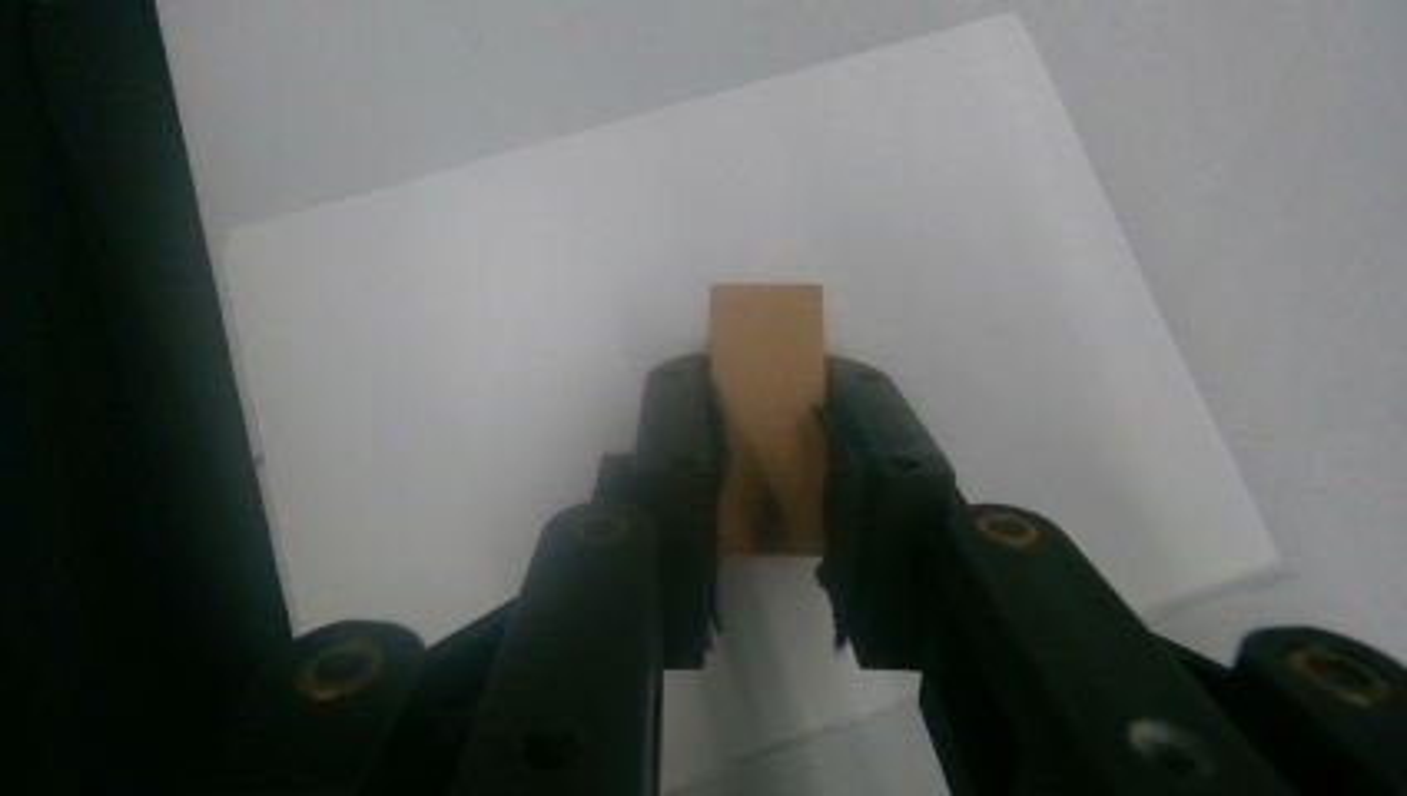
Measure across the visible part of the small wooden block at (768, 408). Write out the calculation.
Actual size ≈ 3.4 cm
Opposite edges: (768, 286), (768, 552)
Size in pixels = 552 − 286 = 266 px
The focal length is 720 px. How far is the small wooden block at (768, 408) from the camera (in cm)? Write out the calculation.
Distance from the camera = focal length × actual size ÷ size in pixels = 720 × 3.4 ÷ 266 = 9.2 cm
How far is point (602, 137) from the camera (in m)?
0.125
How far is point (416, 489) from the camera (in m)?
0.113
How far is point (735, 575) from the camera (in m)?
0.104
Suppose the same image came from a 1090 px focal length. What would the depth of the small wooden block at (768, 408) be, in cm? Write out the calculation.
Distance from the camera = focal length × actual size ÷ size in pixels = 1090 × 3.4 ÷ 266 = 13.9 cm
